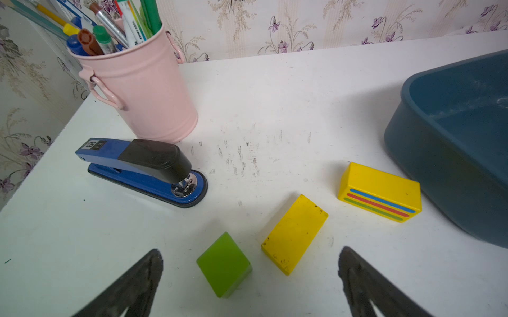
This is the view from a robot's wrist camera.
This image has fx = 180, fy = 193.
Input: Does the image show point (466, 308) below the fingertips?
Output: Yes.
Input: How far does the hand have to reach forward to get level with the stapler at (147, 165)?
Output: About 69 mm.
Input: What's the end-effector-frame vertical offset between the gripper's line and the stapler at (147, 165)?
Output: Up 13 mm.
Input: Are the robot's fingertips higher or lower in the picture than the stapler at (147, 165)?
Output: Lower.
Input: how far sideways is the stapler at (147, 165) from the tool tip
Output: Left 88 mm.
